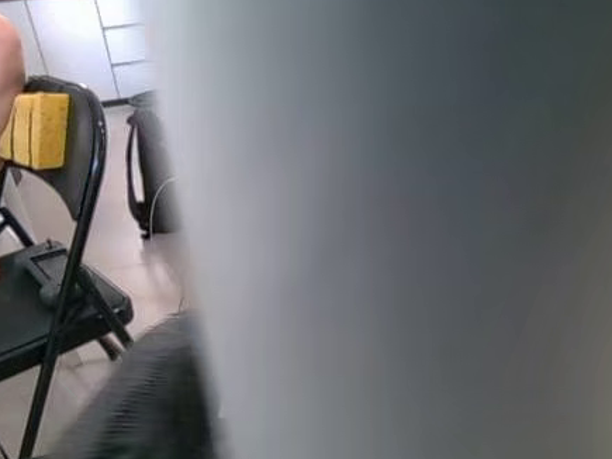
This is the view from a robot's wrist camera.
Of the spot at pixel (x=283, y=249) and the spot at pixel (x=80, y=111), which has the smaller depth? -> spot at pixel (x=283, y=249)
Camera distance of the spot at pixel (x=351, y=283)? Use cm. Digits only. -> 5
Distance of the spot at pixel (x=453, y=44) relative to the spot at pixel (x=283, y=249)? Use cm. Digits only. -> 2
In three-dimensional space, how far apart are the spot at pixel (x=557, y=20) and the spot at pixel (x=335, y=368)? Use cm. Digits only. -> 3
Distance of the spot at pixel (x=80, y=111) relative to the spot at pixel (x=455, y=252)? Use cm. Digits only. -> 130
